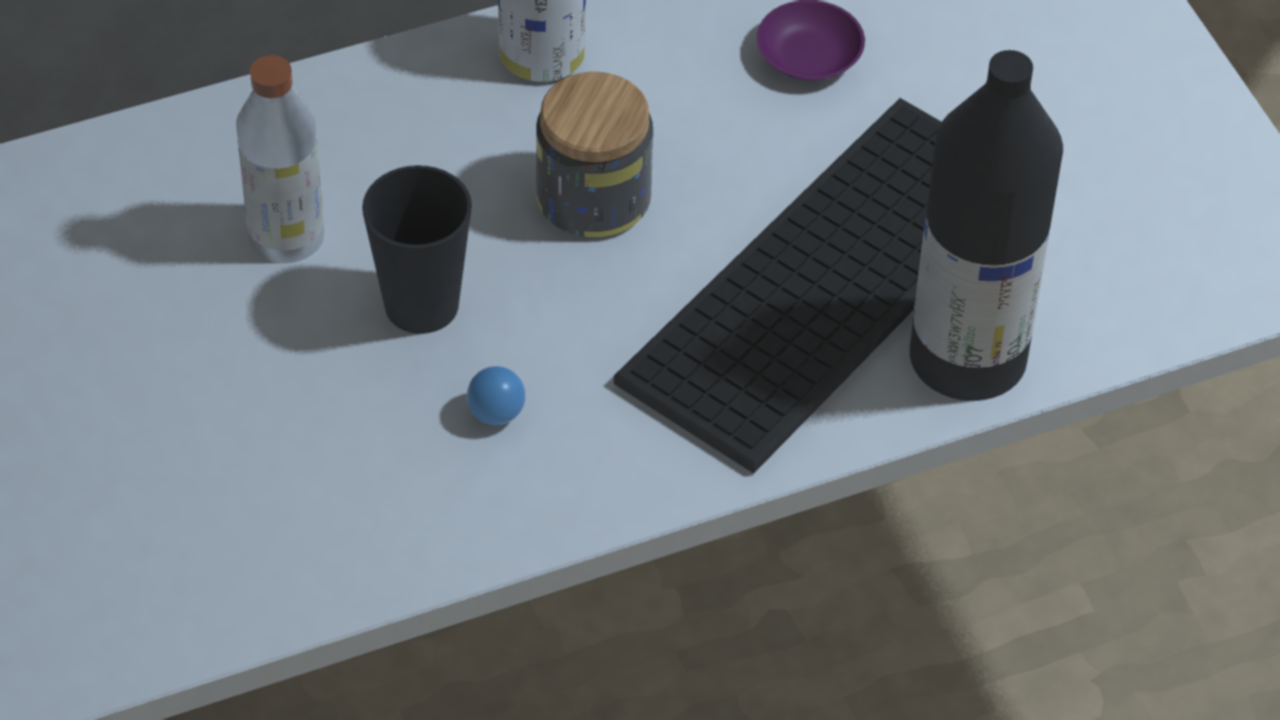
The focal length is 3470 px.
Is the cup at x=418, y=244 or the spot at pixel x=735, y=673 the nearer one?
cup at x=418, y=244

Is the bottle at x=279, y=166 or the spot at pixel x=490, y=1 the nearer one?
bottle at x=279, y=166

Is the spot at pixel x=739, y=634 or the spot at pixel x=299, y=224 the nearer one?
spot at pixel x=299, y=224

